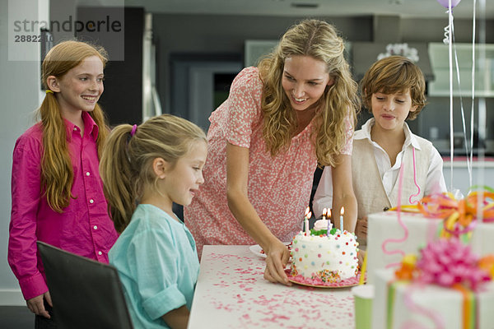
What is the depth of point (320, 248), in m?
1.282
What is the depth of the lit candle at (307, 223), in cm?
133.8
